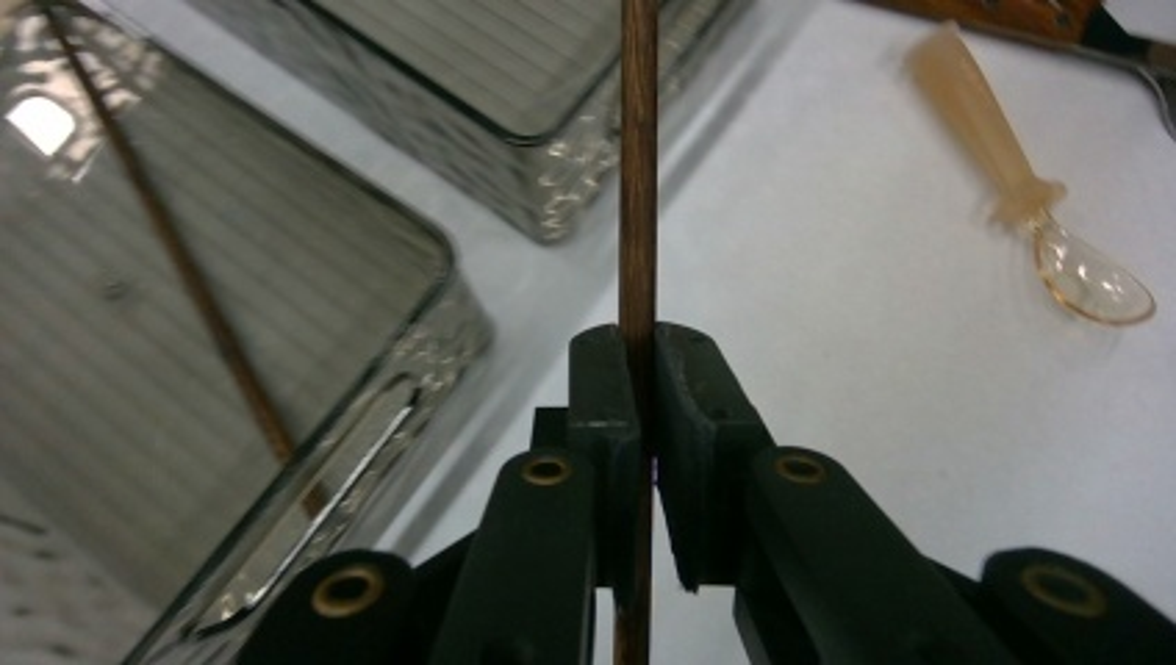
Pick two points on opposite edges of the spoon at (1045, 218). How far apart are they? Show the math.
True size ≈ 13.1 cm
Edge pixels: (918, 44), (1122, 324)
Size in pixels = √((1122 - 918)² + (324 - 44)²) = 346 px
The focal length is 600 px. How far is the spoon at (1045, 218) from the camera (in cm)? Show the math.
Depth = focal length · true size / size in pixels = 600 · 13.1 / 346 = 22.7 cm
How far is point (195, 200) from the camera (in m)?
0.235
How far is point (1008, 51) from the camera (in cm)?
24.5
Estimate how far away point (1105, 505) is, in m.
0.205
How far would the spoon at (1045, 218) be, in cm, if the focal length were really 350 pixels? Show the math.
Depth = focal length · true size / size in pixels = 350 · 13.1 / 346 = 13.3 cm
